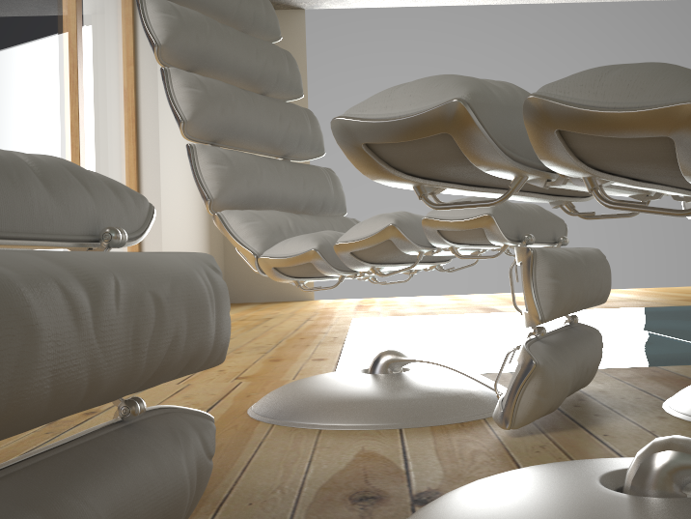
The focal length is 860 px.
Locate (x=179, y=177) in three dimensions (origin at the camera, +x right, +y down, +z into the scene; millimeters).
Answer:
(-1073, -532, 5600)

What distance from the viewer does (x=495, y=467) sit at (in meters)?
1.16

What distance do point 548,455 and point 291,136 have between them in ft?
3.28

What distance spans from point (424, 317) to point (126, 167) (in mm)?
1926

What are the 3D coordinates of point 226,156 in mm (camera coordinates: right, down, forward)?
(-226, -196, 1638)

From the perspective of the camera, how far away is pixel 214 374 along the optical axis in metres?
2.34

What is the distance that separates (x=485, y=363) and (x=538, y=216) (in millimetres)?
779

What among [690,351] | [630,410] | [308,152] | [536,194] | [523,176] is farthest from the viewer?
[690,351]

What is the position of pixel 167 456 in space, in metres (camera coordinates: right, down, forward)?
(-0.16, 0.18, 0.80)

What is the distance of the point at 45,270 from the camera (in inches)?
22.6

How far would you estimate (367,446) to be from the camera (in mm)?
1338

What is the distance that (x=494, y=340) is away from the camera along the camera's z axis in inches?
117

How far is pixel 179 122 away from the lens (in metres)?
1.62

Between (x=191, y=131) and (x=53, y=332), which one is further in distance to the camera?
(x=191, y=131)

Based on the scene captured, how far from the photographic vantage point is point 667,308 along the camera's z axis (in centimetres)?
432

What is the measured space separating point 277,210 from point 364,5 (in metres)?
5.68

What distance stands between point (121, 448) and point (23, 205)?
222 mm

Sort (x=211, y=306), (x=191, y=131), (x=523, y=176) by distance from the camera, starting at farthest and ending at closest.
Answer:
1. (x=191, y=131)
2. (x=211, y=306)
3. (x=523, y=176)

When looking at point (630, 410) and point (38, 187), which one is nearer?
point (38, 187)

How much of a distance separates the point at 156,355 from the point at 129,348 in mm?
47

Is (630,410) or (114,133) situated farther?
(114,133)

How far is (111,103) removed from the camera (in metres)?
4.69

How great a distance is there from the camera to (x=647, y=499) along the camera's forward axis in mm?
745
